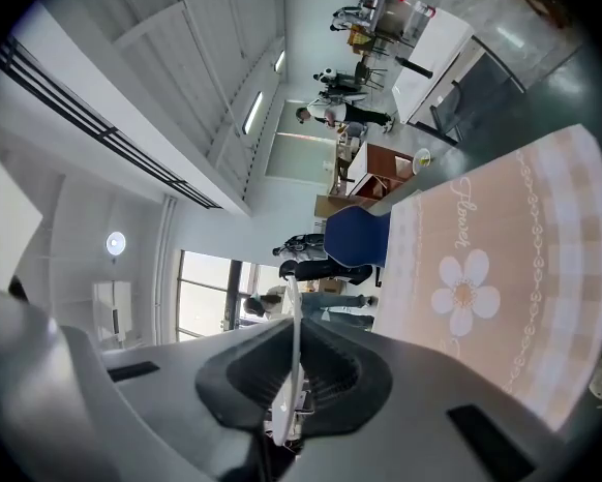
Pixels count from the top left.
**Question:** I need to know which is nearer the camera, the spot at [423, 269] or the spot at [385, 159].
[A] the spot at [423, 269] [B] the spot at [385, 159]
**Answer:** A

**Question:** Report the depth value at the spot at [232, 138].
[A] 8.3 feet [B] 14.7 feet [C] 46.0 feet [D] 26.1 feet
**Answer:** A

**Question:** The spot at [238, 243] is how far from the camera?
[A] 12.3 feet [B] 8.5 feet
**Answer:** A

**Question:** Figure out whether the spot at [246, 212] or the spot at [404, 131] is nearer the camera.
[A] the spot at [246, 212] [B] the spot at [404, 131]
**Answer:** B

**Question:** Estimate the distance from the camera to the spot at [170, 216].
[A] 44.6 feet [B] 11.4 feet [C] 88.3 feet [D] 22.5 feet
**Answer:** B

